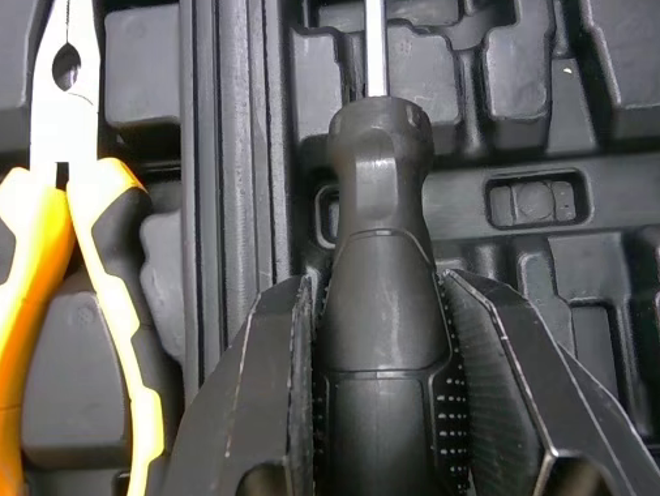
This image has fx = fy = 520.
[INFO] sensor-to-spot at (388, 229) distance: 3.4 in
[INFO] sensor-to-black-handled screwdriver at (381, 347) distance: 3.0 in
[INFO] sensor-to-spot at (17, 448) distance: 5.0 in
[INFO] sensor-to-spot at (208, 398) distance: 2.5 in
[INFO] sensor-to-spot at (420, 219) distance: 3.6 in
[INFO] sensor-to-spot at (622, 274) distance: 4.7 in
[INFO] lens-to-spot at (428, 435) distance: 2.8 in
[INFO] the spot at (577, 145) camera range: 4.9 in
